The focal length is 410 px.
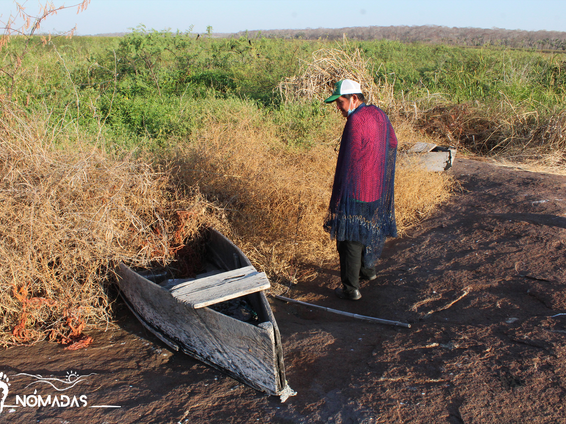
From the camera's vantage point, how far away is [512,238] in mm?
3976

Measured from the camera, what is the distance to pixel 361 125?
9.94 ft

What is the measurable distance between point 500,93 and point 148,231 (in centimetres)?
779

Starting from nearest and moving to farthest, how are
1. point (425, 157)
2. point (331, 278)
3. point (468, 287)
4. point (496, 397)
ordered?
1. point (496, 397)
2. point (468, 287)
3. point (331, 278)
4. point (425, 157)

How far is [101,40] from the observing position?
90.4 ft

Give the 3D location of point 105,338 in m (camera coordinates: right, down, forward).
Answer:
(-1.39, 1.00, 3.21)

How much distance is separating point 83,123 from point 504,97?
27.0 ft

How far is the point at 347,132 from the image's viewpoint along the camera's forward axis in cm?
307

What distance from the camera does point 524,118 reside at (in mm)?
7565

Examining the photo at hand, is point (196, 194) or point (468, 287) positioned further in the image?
point (196, 194)

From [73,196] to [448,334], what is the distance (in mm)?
3110

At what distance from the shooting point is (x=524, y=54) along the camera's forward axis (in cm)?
1383

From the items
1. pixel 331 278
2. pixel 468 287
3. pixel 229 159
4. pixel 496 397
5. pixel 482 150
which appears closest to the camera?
pixel 496 397

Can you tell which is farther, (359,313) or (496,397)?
(359,313)

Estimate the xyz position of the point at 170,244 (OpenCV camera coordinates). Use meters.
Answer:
(-1.06, 0.30, 3.85)

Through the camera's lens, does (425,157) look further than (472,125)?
No

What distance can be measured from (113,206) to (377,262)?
257cm

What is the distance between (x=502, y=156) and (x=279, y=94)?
4419 millimetres

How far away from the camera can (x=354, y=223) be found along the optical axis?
3.25 m

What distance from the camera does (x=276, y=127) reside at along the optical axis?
680cm

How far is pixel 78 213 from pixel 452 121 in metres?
7.38

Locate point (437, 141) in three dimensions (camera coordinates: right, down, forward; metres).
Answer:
(3.05, -1.38, 8.21)

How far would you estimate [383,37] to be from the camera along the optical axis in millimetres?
37454
